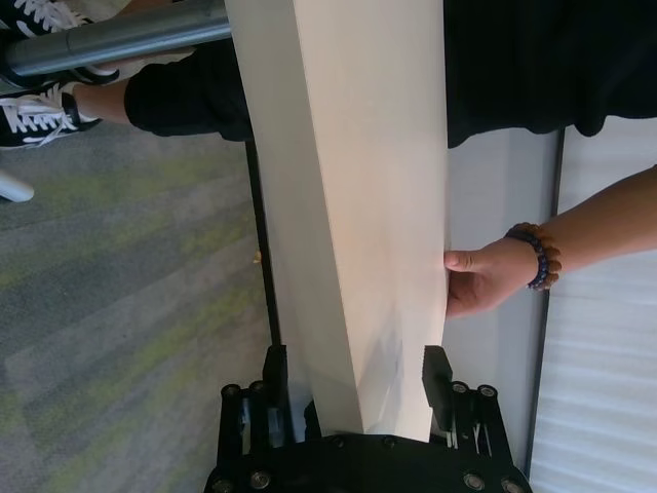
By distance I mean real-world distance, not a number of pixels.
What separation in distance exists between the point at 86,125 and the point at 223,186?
57.4 centimetres

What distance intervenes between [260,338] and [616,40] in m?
1.437

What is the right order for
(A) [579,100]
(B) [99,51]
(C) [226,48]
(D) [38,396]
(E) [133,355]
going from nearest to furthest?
(B) [99,51] → (A) [579,100] → (C) [226,48] → (D) [38,396] → (E) [133,355]

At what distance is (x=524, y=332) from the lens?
4.236 feet

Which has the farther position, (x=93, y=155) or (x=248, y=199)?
(x=248, y=199)

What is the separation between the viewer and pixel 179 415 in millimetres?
1188

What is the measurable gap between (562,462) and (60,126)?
170.9 cm

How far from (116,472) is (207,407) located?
349 mm

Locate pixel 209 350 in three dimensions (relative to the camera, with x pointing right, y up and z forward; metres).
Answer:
(-0.384, -0.330, 1.309)

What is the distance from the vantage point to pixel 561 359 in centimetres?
125.3

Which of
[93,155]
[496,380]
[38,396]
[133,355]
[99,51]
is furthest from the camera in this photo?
[496,380]

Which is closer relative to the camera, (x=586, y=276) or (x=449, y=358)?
(x=586, y=276)

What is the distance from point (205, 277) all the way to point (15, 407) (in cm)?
58.9

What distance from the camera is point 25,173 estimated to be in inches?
30.17

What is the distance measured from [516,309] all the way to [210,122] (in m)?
1.090

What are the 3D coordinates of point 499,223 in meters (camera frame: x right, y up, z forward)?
(0.520, 0.077, 1.228)

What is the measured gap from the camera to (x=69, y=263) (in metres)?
0.857

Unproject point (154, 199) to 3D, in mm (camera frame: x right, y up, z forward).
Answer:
(-461, 130, 1069)

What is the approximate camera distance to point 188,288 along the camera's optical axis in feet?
3.950

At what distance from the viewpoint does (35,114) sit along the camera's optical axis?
69.2cm

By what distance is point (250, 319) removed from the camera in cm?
152.6

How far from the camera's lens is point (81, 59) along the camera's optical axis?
0.323 m
